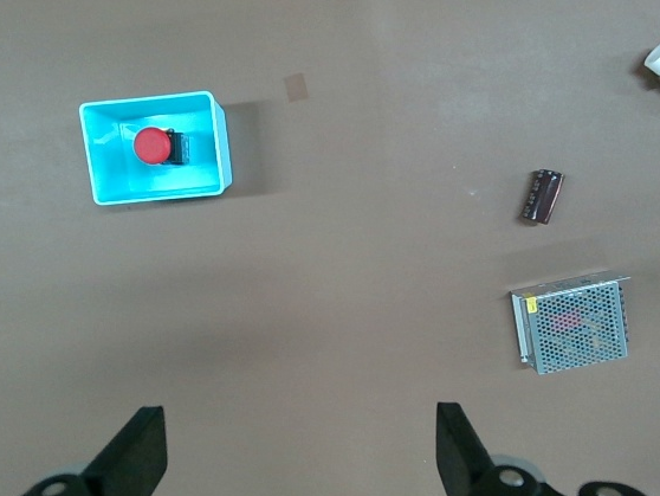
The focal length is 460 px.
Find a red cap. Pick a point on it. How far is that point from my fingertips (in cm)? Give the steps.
Where the fingertips would meet: pixel (303, 415), depth ≈ 16.4 cm
Red cap: pixel (151, 141), depth ≈ 47.4 cm
Ahead = object depth - fingertip depth = 47.4 - 16.4 = 31.0 cm
Right of the fingertips ≈ -17.7 cm
Down from the fingertips ≈ -16.7 cm
Distance = sqrt(ahead^2 + right^2 + down^2) = sqrt(31.0^2 + (-17.7)^2 + (-16.7)^2) = 39.4 cm
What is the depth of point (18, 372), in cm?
60.0
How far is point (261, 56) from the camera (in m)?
0.536
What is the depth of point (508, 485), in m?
0.101
